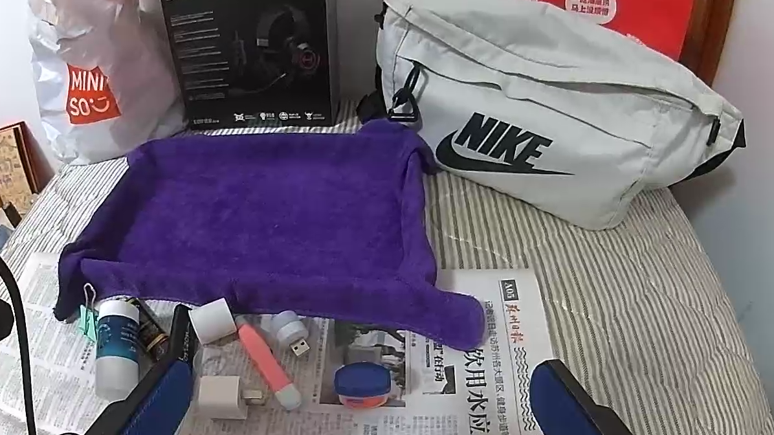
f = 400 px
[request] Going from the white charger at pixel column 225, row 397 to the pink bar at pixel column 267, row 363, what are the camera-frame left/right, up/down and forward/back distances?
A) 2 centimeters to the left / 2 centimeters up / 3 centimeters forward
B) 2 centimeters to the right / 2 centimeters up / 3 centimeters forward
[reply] B
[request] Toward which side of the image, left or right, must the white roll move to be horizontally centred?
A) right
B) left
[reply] A
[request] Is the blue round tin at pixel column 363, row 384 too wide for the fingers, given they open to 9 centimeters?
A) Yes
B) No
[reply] B
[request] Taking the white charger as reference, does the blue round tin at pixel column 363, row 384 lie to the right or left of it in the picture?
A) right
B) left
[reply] A
